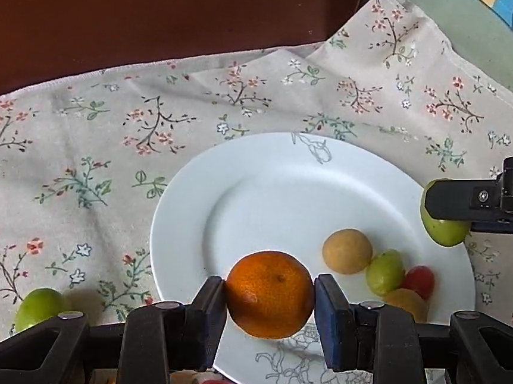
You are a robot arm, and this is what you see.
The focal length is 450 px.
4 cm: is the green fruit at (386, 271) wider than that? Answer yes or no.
no
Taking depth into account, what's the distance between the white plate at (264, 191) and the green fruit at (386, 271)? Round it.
about 10 cm
